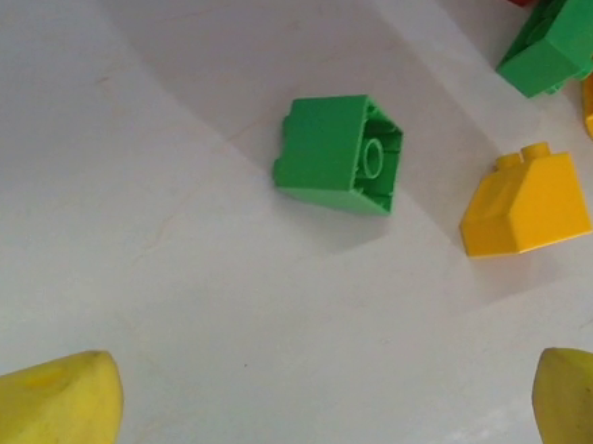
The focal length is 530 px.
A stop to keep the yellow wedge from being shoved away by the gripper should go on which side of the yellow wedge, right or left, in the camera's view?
right
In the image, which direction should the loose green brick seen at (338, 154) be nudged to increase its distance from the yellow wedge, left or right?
left
